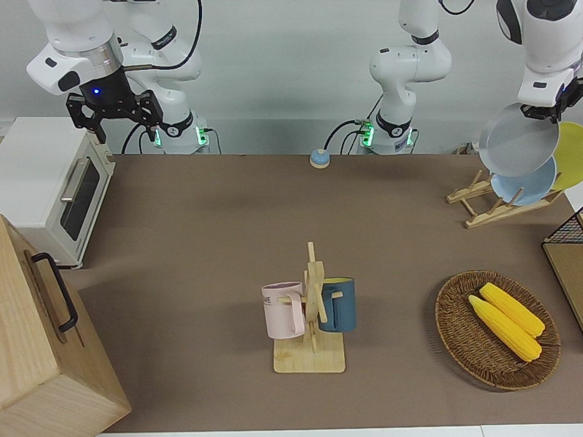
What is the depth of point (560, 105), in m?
0.82
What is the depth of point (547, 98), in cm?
70.8
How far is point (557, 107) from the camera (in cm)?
84.5
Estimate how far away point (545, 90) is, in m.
0.71
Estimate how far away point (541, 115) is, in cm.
84.4
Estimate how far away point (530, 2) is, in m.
0.62
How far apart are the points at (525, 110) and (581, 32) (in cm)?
21.8
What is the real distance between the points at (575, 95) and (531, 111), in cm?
8.7
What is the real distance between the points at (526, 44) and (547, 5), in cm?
7.2
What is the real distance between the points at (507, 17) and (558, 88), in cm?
16.0
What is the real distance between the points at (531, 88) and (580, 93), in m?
0.17
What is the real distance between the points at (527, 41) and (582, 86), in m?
0.23
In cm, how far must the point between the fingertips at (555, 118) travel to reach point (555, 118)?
2.0
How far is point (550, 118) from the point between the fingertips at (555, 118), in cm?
2.3
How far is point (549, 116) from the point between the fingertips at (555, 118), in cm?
3.7
